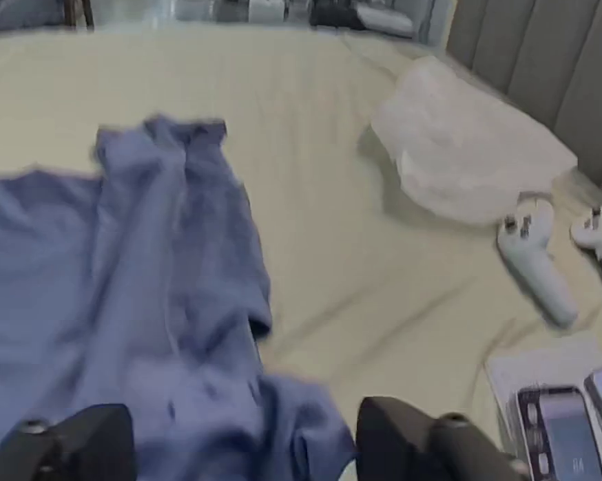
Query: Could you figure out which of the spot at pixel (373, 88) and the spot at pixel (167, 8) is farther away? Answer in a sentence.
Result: Comparing the spot at pixel (373, 88) with the spot at pixel (167, 8), the object at greater depth is the spot at pixel (167, 8).
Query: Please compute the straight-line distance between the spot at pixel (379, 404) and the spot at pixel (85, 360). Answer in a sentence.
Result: Going straight from the spot at pixel (379, 404) to the spot at pixel (85, 360) covers 0.202 m.
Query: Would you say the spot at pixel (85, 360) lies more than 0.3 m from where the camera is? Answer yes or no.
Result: no
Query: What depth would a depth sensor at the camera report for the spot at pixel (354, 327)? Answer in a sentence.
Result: Seen from the camera, the spot at pixel (354, 327) lies at a depth of 0.285 m.
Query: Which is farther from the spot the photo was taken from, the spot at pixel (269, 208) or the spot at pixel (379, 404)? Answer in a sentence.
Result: In terms of distance to the camera, between the spot at pixel (269, 208) and the spot at pixel (379, 404) the larger belongs to the spot at pixel (269, 208).
